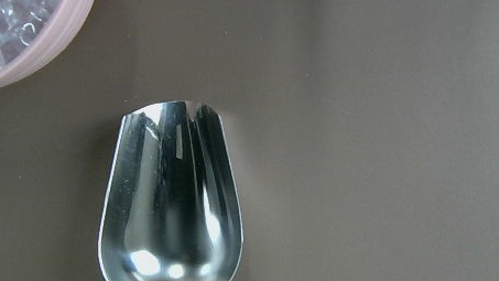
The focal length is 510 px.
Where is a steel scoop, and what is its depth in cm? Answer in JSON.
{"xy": [170, 242], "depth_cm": 35.8}
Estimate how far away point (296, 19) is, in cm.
37.1
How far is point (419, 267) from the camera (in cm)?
37.7
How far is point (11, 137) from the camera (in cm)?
38.4
